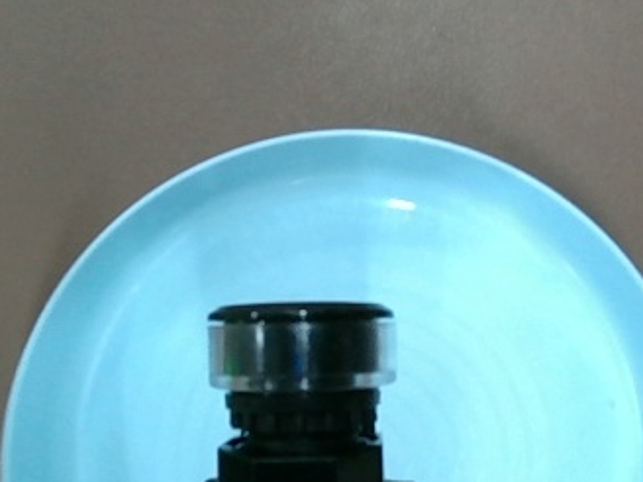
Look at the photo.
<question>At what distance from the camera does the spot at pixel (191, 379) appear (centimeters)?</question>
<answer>21.4</answer>
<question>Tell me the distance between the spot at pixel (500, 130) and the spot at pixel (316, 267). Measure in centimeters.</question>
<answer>6.4</answer>
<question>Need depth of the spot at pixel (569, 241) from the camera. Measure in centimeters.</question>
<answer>19.9</answer>
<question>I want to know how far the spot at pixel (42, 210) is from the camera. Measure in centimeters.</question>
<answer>21.7</answer>
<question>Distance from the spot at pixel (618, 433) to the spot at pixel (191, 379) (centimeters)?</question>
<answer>12.1</answer>
